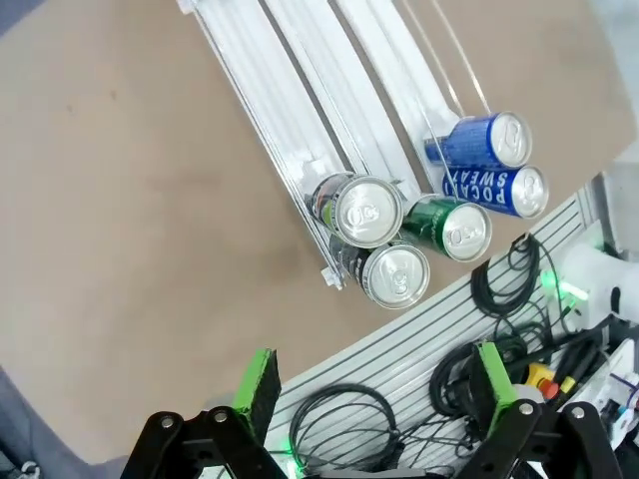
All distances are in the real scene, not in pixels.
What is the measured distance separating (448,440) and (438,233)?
633mm

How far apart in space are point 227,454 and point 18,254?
1.441 ft

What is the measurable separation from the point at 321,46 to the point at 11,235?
44.0 cm

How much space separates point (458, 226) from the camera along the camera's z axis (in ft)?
0.948

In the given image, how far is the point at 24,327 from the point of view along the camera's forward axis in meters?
0.360

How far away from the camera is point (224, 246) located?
15.50 inches

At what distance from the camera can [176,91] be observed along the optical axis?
0.350 meters

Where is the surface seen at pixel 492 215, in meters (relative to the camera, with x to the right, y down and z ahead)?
(0.235, -0.039, 0.451)

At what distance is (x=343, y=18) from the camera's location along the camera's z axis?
1.187ft

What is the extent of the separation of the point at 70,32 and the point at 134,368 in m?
0.426

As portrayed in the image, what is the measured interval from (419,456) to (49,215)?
2.694ft

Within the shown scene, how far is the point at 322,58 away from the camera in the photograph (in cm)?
36.7

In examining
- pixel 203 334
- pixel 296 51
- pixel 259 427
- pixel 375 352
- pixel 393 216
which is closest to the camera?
pixel 259 427

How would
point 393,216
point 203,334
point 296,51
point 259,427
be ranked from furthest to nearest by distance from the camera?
1. point 203,334
2. point 296,51
3. point 393,216
4. point 259,427

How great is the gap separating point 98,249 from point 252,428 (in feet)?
1.166

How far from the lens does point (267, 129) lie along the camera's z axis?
37.1 cm

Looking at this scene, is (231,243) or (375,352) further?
(375,352)

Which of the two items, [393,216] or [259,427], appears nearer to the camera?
[259,427]

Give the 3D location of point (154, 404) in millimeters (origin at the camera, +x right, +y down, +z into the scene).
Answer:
(-218, 213, 415)

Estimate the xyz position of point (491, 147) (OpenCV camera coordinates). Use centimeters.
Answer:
(15.1, -8.5, 28.5)

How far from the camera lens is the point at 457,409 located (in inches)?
26.32

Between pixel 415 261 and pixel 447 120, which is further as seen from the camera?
pixel 447 120

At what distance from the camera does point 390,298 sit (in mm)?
282
